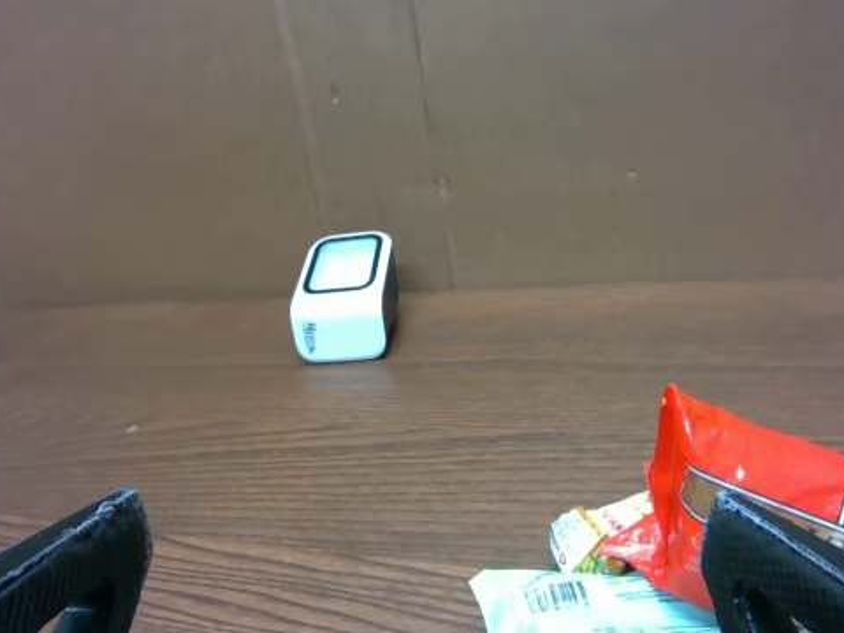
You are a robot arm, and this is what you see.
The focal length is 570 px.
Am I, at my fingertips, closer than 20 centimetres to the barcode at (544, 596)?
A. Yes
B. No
A

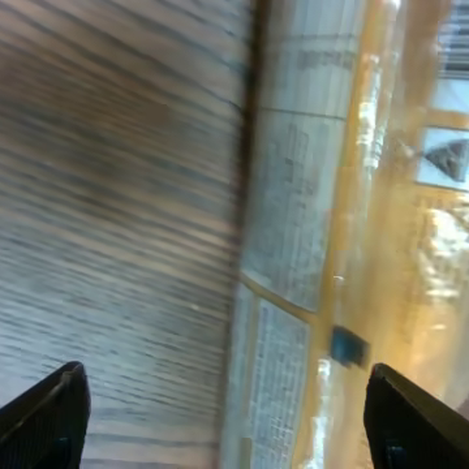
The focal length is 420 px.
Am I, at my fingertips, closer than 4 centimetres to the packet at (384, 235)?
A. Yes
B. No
B

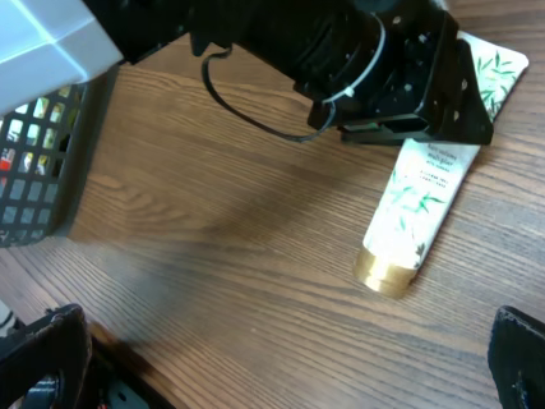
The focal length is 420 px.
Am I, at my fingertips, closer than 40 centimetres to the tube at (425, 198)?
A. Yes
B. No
A

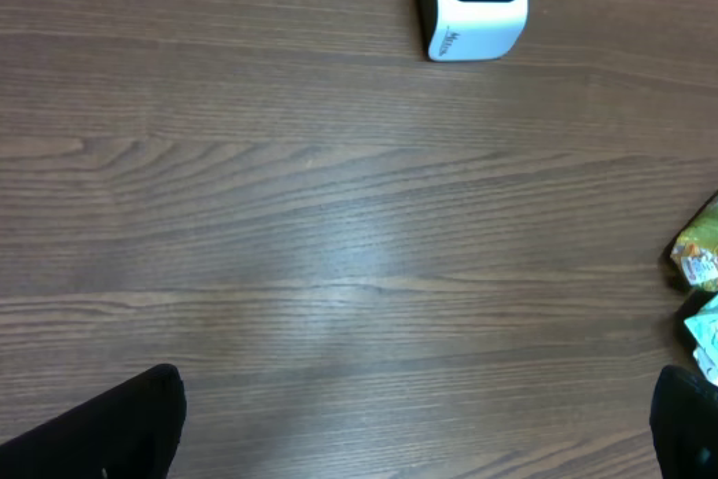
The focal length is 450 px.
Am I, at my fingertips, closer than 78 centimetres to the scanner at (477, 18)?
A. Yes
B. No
A

